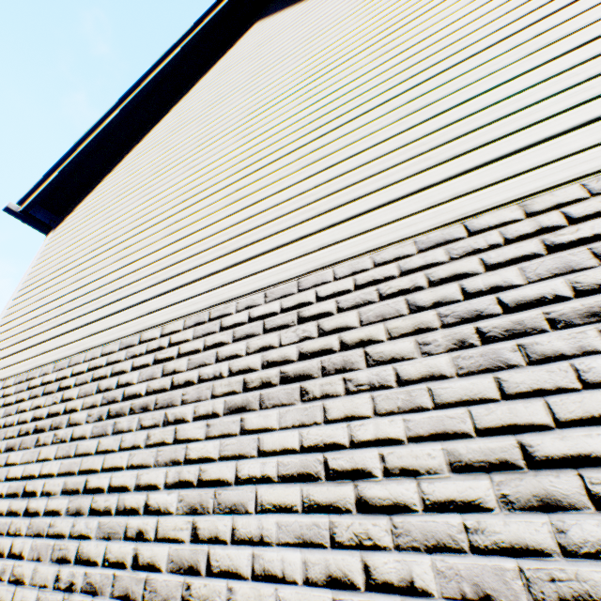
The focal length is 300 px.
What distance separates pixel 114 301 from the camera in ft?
10.3

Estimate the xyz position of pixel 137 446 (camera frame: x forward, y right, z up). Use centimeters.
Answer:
(198, -107, -96)

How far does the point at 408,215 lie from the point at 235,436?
5.37 ft

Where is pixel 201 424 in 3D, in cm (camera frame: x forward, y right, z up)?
(182, -60, -75)

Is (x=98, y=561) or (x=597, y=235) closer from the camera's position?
(x=597, y=235)

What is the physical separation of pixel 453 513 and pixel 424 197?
1601 millimetres

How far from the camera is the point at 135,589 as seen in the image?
1.51 metres

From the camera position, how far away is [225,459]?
1624 mm

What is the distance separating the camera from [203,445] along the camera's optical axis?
5.70 feet

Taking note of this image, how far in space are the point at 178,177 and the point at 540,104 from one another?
3.74 meters

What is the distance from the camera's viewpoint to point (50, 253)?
509 cm

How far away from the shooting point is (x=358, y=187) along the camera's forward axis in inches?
85.6

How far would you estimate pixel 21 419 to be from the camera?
9.43 feet

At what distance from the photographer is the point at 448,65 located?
236 cm

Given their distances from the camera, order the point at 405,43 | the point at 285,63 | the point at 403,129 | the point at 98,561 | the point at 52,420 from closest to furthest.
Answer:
the point at 98,561
the point at 403,129
the point at 52,420
the point at 405,43
the point at 285,63

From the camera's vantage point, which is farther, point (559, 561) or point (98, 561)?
point (98, 561)

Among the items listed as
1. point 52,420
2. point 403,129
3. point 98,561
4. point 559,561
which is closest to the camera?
point 559,561

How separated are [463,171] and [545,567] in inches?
72.0

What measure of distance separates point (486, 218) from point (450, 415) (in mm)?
1032

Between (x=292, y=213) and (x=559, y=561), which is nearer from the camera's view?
(x=559, y=561)

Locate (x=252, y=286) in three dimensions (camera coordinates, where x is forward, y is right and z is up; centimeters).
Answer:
(220, -35, 10)

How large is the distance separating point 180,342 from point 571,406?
2237mm

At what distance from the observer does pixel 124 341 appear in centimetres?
267
